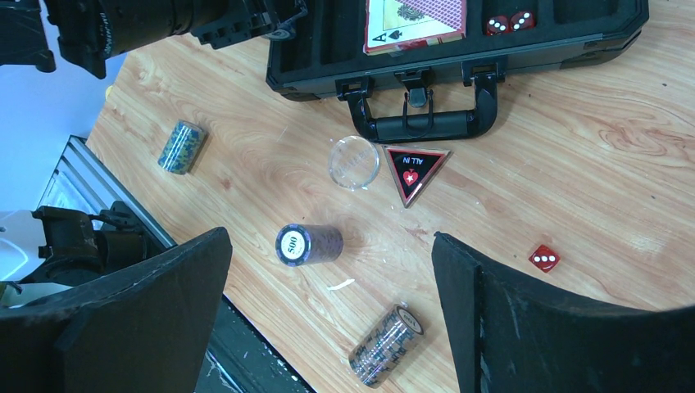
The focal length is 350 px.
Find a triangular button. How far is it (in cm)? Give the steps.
Position in the image: (413, 163)
Edges: (412, 202), (416, 149)
Apparent span = sqrt((416 - 412)^2 + (202 - 149)^2) = 53 px
Physical span ≈ 5.3 cm
Depth = focal length * physical span / apparent span = 350 * 5.3 / 53 = 35.0 cm
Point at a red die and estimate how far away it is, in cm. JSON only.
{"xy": [543, 258], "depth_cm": 28.1}
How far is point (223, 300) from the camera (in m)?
0.442
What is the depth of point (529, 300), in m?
0.073
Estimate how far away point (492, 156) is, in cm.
32.4
